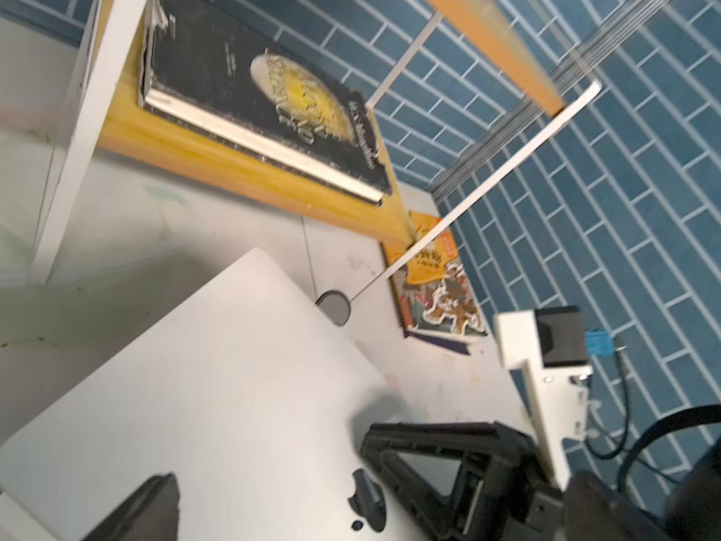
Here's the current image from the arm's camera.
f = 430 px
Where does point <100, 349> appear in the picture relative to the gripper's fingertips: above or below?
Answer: above
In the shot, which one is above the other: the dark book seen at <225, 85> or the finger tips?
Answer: the dark book seen at <225, 85>
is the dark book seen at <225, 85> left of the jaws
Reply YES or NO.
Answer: YES
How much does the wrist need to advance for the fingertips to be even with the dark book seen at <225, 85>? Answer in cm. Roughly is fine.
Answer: roughly 26 cm
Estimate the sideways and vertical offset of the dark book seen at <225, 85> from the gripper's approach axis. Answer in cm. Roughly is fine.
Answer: 11 cm left / 4 cm up
